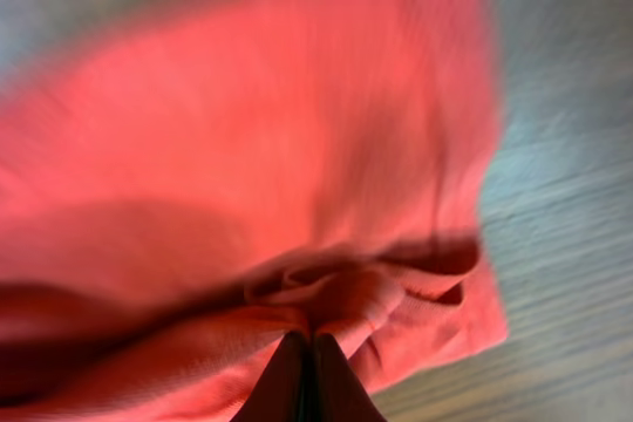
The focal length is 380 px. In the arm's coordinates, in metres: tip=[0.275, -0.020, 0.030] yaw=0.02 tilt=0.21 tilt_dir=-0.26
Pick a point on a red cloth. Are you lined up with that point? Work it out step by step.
Red cloth: pixel (210, 195)
Where the gripper would land: (292, 261)
Offset right in the image ≈ -0.023 m
Offset up in the image ≈ 0.026 m
Image right, in the arm's axes = (cos(yaw), sin(yaw)) = (cos(0.02), sin(0.02)) = (1.000, 0.020)
Image up, in the arm's axes = (-sin(yaw), cos(yaw)) = (-0.020, 1.000)
Move = offset right * image right + offset up * image up = -0.023 * (1.000, 0.020) + 0.026 * (-0.020, 1.000) = (-0.024, 0.026) m
Target = tip + move = (0.275, -0.020) + (-0.024, 0.026) = (0.251, 0.006) m
Length of the move = sqrt((-0.024)^2 + 0.026^2) = 0.035 m
Lined up (within 0.02 m)? 0.035 >= 0.02, so no
